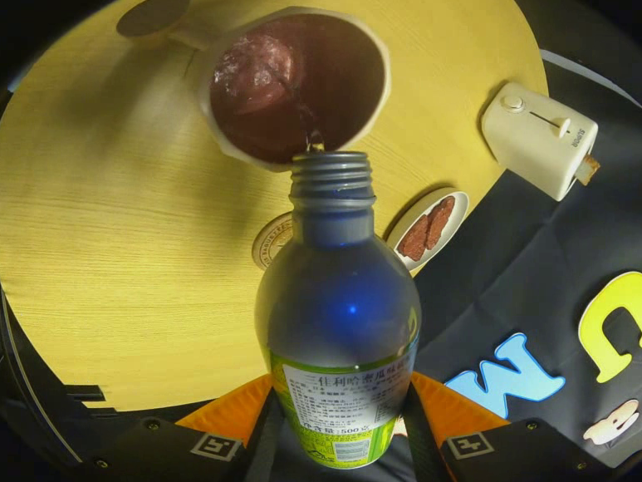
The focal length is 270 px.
The cream toaster @ [540, 140] is at a depth of 26.3 cm.
The Euclidean distance from the cream toaster @ [540, 140] to the small oval plate @ [429, 228] measures 28.1 cm.
The distance from the bottle @ [338, 307] to pixel [216, 225] is 22.1 cm.
Comparing the bottle @ [338, 307] with pixel [558, 146], the object at greater depth is pixel [558, 146].
